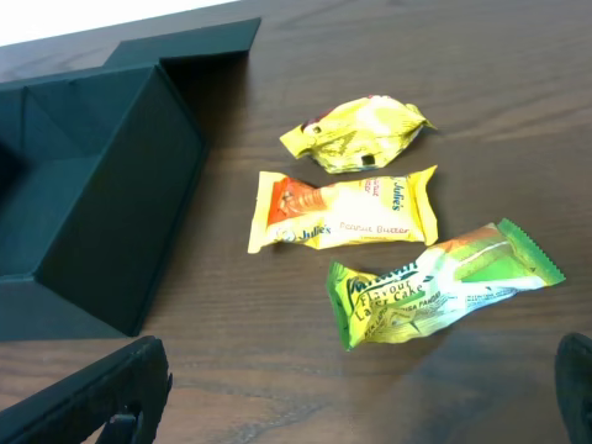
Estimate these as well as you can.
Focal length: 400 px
Say whether the arm needs to shift left or right to align with the green packet seen at 475,269. right
Please estimate how far the yellow snack packet seen at 368,210 lies ahead of the gripper tips along its pointing axis. [mm] about 160 mm
How far to go forward till I'm level with the green packet seen at 475,269 (mm)? about 108 mm
What's the lateral misalignment of the yellow snack packet seen at 368,210 relative to the jaws (mm)? right by 7 mm
